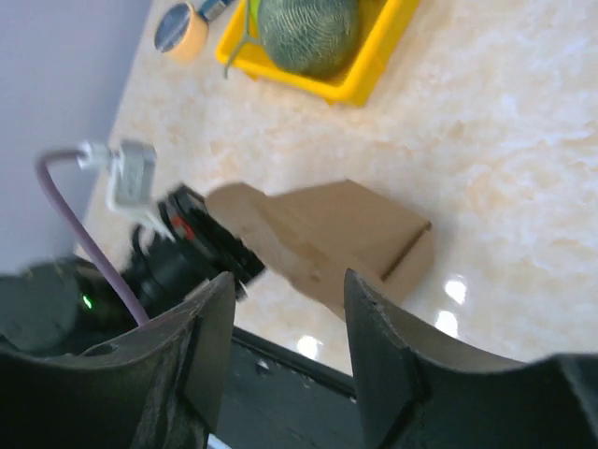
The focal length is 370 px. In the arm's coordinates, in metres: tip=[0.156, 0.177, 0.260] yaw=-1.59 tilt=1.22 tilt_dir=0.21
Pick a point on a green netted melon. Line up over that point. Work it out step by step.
Green netted melon: pixel (308, 36)
Spot straight below the gripper: (428, 311)
Gap right in the image: about -0.075 m
Gap up in the image: about 0.283 m
Image right, in the arm's axes = (cos(yaw), sin(yaw)) = (cos(-1.59), sin(-1.59)) = (-0.019, -1.000)
Image up, in the arm's axes = (-sin(yaw), cos(yaw)) = (1.000, -0.019)
Move = gap right * image right + gap up * image up = -0.075 * (-0.019, -1.000) + 0.283 * (1.000, -0.019) = (0.284, 0.070) m
Goal = tip + move = (0.156, 0.177) + (0.284, 0.070) = (0.440, 0.247) m
Length of the move = sqrt(0.284^2 + 0.070^2) = 0.292 m
Lined up to begin with (within 0.02 m)? 0.292 >= 0.02, so no
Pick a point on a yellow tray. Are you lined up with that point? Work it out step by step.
Yellow tray: pixel (385, 18)
Spot straight below the gripper: (428, 311)
Gap right in the image: about 0.000 m
Gap up in the image: about 0.295 m
Image right, in the arm's axes = (cos(yaw), sin(yaw)) = (cos(-1.59), sin(-1.59)) = (-0.019, -1.000)
Image up, in the arm's axes = (-sin(yaw), cos(yaw)) = (1.000, -0.019)
Move = gap right * image right + gap up * image up = 0.000 * (-0.019, -1.000) + 0.295 * (1.000, -0.019) = (0.295, -0.006) m
Goal = tip + move = (0.156, 0.177) + (0.295, -0.006) = (0.451, 0.171) m
Length of the move = sqrt(0.295^2 + (-0.006)^2) = 0.295 m
Lined up (within 0.02 m)? 0.295 >= 0.02, so no
